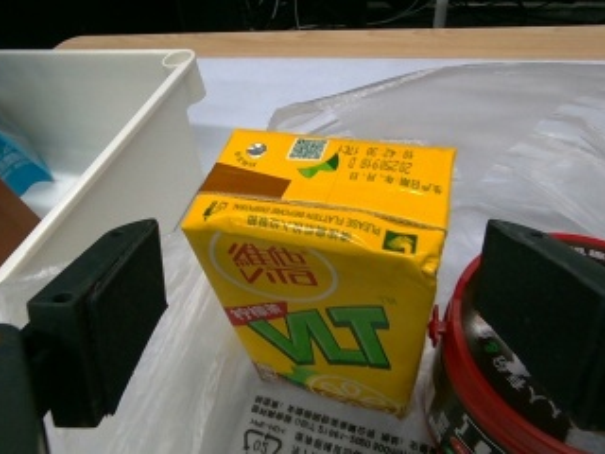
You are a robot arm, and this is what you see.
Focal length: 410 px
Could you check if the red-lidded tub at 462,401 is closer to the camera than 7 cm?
No
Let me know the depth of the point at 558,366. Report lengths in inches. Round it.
About 3 in from the camera.
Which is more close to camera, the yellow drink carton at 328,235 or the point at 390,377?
The nearer one is the yellow drink carton at 328,235.
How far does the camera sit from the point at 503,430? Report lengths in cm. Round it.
Roughly 10 cm.
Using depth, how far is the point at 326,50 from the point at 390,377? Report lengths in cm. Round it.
It's about 35 cm.
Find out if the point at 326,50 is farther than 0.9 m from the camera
No
